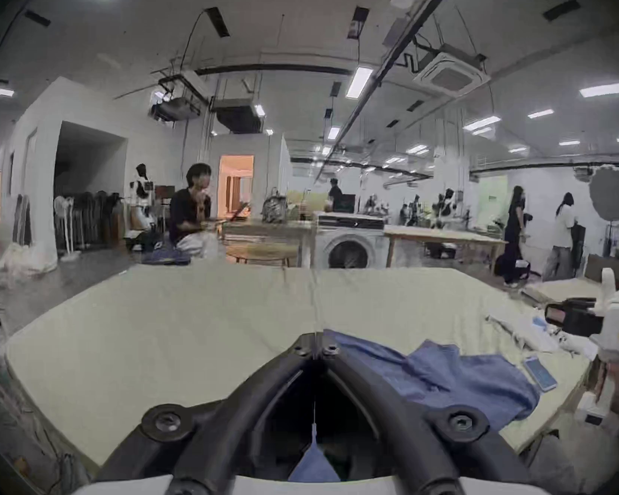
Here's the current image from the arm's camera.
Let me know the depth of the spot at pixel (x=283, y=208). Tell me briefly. Its depth is about 6.3 ft.
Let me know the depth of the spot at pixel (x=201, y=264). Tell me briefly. Its depth is about 3.5 ft.
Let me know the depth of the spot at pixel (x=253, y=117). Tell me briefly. Its depth is about 16.5 ft.
